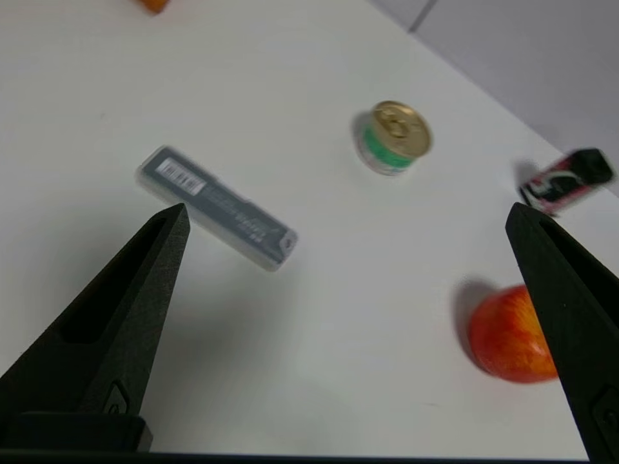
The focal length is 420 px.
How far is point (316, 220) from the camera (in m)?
0.355
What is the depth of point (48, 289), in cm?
26.0
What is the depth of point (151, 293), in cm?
9.1
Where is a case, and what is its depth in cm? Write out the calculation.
Pixel: (216, 207)
Edge pixels: (145, 159), (289, 256)
Size in pixels = √((289 − 145)² + (256 − 159)²) = 174 px
Real size ≈ 12.7 cm
Depth = focal length × real size / size in pixels = 420 × 12.7 / 174 = 30.7 cm
